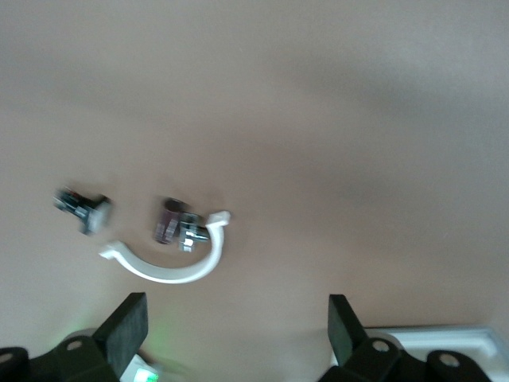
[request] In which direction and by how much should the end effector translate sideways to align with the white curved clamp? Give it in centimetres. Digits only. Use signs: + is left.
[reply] 19.9
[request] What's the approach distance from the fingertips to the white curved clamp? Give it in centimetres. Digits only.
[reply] 28.6
